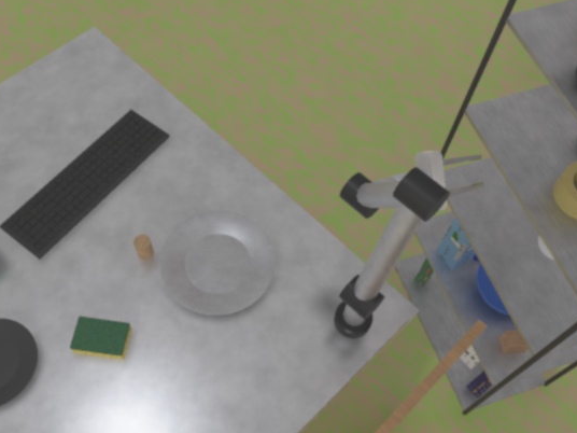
Operator: The sponge at (101, 337) or point (83, 163): which one is nearer the camera?
Robot: The sponge at (101, 337).
Operator: So how far away from us is the keyboard at (83, 183) in this picture in cm? No need to be exact. Say it as you would aloud.
Robot: One hundred forty-eight centimetres.
Operator: What's the z-distance of point (364, 249) from the camera in cm? No need to be exact. Say it as you would aloud.
Robot: Two hundred fourteen centimetres.
Operator: Is the cylinder at (143, 247) nearer than 79 centimetres to the camera or not?
Robot: No.
Operator: Need the camera-distance difference: point (172, 78) minus point (17, 381). [cm] No need to be exact. Say it as you would aloud.
Robot: One hundred twenty-three centimetres.
Operator: What's the z-distance of point (352, 200) from the camera in cm? No need to be exact. Say it as you would aloud.
Robot: One hundred eighteen centimetres.
